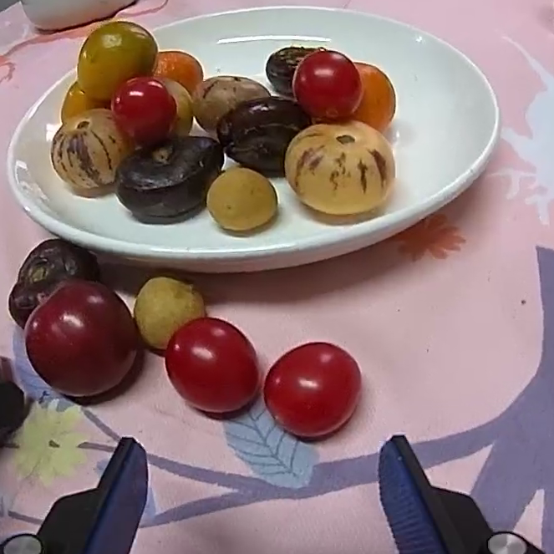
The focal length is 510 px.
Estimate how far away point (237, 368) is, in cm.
15.9
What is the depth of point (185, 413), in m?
0.17
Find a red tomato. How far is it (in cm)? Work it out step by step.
Position in the image: (312, 393)
Endpoints: (276, 420), (352, 358)
Span in pixels = √((352 - 276)² + (420 - 358)²) = 98 px
True span ≈ 3.0 cm
Depth = focal length · true span / span in pixels = 510 · 3.0 / 98 = 15.6 cm
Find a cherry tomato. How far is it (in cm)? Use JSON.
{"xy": [325, 83], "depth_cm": 19.4}
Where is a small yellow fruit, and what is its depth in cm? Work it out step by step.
Position in the image: (168, 302)
Endpoints: (139, 330), (190, 285)
Span in pixels = √((190 - 139)² + (330 - 285)²) = 68 px
True span ≈ 2.4 cm
Depth = focal length · true span / span in pixels = 510 · 2.4 / 68 = 18.0 cm
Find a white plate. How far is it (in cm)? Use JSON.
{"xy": [446, 121], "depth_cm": 24.4}
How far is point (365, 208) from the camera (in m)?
0.20
